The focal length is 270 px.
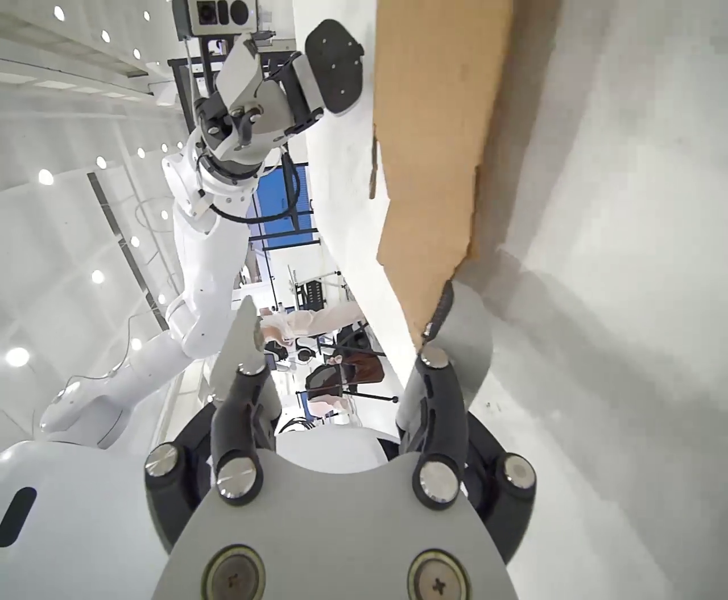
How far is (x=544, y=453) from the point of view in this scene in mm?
103

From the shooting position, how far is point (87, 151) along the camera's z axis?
3631 mm

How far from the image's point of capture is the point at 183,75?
102.4 cm

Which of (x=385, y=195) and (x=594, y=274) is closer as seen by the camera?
(x=594, y=274)

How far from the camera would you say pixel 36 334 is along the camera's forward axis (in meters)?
2.913

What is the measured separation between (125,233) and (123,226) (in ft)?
0.343

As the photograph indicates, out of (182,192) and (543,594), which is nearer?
(543,594)

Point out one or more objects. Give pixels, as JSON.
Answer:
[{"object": "carton", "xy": [437, 142]}]

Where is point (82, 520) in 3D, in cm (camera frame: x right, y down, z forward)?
(-31.0, 25.8, 30.8)

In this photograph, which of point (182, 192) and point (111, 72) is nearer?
point (182, 192)

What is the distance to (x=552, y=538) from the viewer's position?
103 mm

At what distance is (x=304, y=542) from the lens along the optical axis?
0.175 ft

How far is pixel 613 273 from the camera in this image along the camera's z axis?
0.068 meters

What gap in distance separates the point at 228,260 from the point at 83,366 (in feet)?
14.499

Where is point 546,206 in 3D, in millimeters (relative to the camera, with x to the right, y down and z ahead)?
(65, -31, 85)

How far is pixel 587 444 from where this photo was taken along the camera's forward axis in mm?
84

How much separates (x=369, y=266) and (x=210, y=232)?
228 millimetres

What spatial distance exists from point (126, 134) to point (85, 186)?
1369mm
